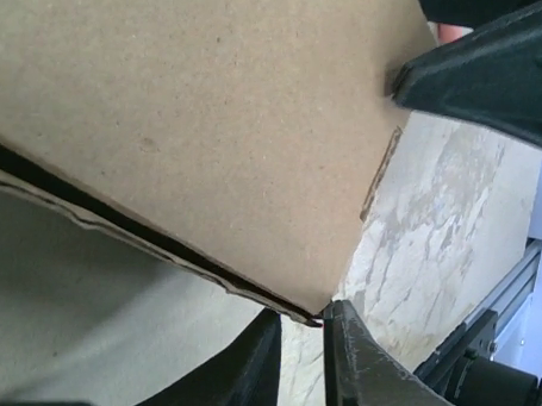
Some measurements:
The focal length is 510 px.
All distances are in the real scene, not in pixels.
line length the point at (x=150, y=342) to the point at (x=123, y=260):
31 millimetres
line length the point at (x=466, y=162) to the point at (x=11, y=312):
303 millimetres
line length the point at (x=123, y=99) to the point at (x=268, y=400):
53 millimetres
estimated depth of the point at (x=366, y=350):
103 millimetres
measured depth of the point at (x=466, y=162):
349 millimetres
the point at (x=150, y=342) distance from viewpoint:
162 millimetres
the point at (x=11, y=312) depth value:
127 millimetres
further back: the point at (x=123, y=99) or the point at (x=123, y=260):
The point at (x=123, y=260)
